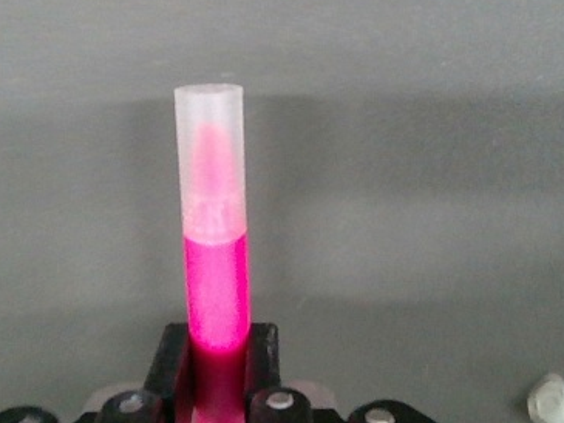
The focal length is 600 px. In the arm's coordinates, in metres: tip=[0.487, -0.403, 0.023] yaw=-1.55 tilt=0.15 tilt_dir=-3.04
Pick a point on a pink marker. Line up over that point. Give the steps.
Pink marker: at (209, 110)
Where the gripper would land: (222, 385)
Gap right in the picture ≈ 0.001 m
Gap up in the picture ≈ 0.077 m
Picture right, in the arm's axes = (cos(yaw), sin(yaw)) = (cos(-1.55), sin(-1.55)) = (0.021, -1.000)
Picture up, in the arm's axes = (-sin(yaw), cos(yaw)) = (1.000, 0.021)
Move = gap right × picture right + gap up × picture up = 0.001 × (0.021, -1.000) + 0.077 × (1.000, 0.021) = (0.077, 0.001) m
Goal = tip + move = (0.487, -0.403) + (0.077, 0.001) = (0.564, -0.402) m
Distance to move = √(0.077² + 0.001²) = 0.077 m
Lined up before moving (within 0.02 m)? 0.077 ≥ 0.02, so no
